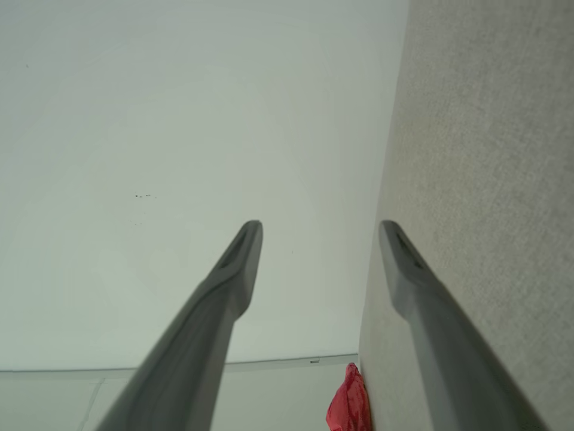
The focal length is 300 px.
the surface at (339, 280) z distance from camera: 35 inches.
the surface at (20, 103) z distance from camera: 24 inches.
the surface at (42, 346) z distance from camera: 44 inches.
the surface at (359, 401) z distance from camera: 21 inches.
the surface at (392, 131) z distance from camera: 15 inches.
